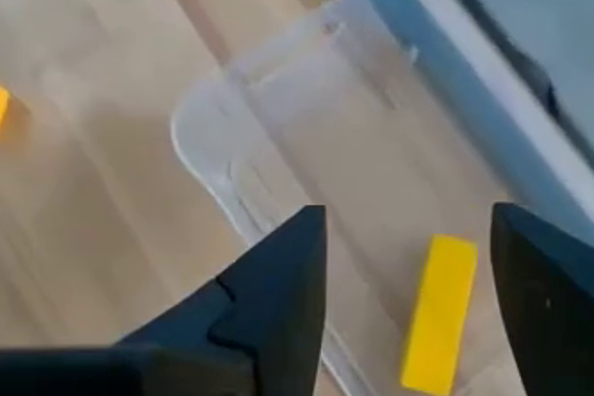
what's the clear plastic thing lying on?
on a wooden surface

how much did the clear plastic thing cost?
can't tell from the photo

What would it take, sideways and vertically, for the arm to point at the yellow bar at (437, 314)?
Slide 1.1 inches right and 5.2 inches down.

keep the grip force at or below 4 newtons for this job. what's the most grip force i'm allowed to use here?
you can use up to 4 newtons of grip force.

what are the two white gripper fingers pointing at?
the gripper fingers are actually black, and they're on either side of a yellow block.

